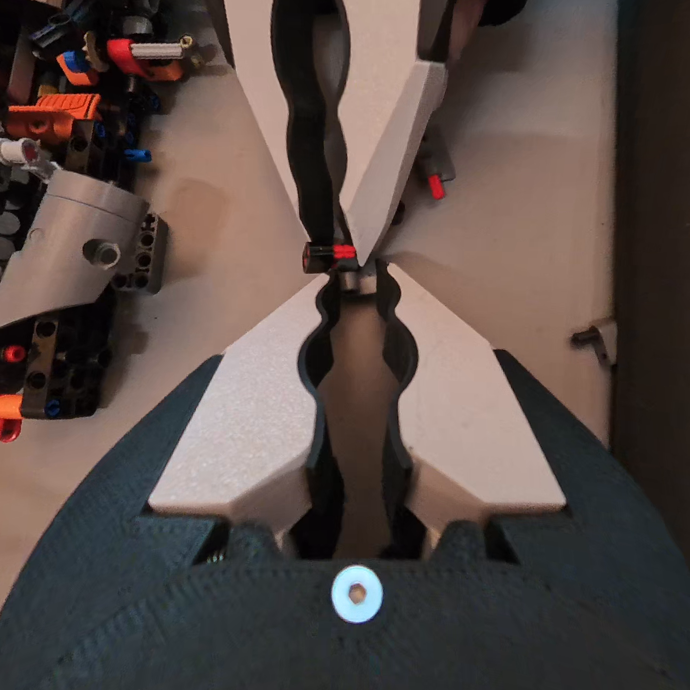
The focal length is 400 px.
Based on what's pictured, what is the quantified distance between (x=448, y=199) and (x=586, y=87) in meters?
0.078

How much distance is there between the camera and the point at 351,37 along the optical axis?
0.095 m

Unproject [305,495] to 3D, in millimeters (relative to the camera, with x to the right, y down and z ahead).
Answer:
(-7, 26, 75)

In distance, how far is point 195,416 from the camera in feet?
0.264

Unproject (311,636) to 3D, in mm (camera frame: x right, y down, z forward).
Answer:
(-4, 33, 49)

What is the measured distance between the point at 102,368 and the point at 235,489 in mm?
99

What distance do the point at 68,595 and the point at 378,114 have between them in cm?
11.1

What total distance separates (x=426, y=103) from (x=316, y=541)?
14.0cm

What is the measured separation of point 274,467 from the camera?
71 mm

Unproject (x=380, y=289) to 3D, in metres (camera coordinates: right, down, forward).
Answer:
(0.011, -0.018, 0.122)

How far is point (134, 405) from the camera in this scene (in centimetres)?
15.3

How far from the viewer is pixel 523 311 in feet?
0.489

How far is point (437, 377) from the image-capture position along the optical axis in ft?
0.286

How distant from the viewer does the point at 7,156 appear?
0.374ft

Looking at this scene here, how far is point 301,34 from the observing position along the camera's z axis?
11.2 cm

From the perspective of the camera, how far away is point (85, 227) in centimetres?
11.4
